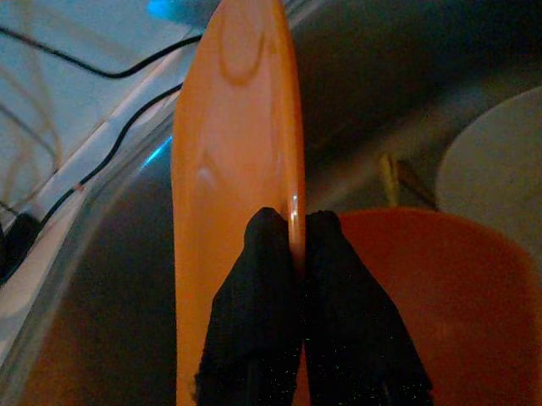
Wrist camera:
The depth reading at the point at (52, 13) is 33.5cm.
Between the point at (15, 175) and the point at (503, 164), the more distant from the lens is the point at (15, 175).
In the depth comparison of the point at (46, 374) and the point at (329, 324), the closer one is the point at (329, 324).
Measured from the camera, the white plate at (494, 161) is 24.7cm away.
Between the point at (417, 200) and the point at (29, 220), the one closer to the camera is the point at (417, 200).
